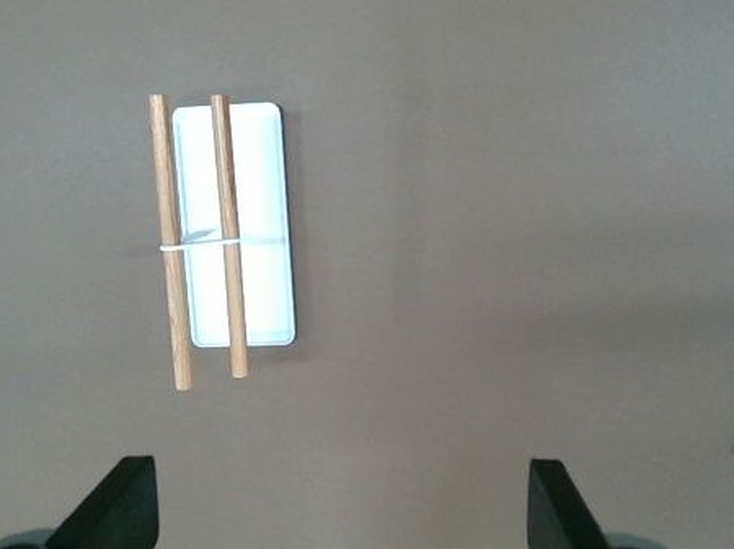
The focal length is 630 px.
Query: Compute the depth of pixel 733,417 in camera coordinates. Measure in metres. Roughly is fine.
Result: 0.64 m
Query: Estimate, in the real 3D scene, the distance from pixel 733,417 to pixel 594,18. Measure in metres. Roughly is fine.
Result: 0.42 m
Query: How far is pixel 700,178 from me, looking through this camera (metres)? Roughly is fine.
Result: 0.60 m
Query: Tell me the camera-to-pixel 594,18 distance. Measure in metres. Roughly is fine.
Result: 0.58 m
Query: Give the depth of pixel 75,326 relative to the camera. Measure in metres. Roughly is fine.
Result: 0.66 m
